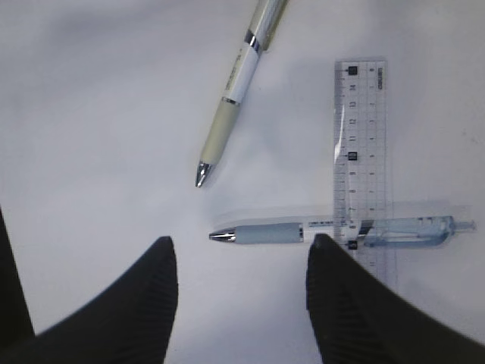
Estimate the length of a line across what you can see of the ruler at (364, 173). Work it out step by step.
Physical size ≈ 3.0 cm
Endpoints: (333, 175), (385, 173)
Size in the image = √((385 − 333)² + (175 − 173)²) = 52 px
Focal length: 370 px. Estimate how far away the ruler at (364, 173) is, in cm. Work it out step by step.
Distance from the camera = focal length × physical size ÷ size in the image = 370 × 3.0 ÷ 52 = 21.3 cm
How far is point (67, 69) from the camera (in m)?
0.24
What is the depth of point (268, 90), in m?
0.23
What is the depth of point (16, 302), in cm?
24.7
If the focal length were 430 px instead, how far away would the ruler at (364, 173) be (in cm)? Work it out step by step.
Distance from the camera = focal length × physical size ÷ size in the image = 430 × 3.0 ÷ 52 = 24.8 cm
